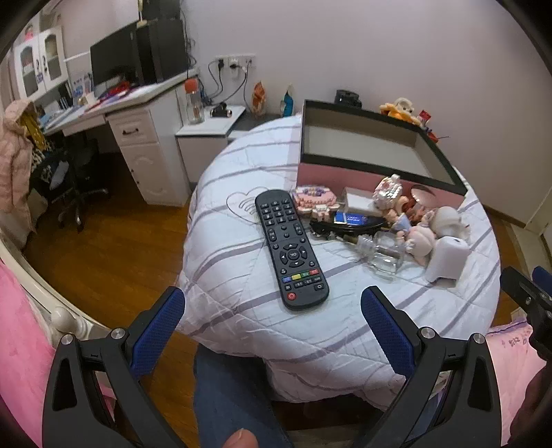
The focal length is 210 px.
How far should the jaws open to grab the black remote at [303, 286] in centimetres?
Roughly 4.2 cm.
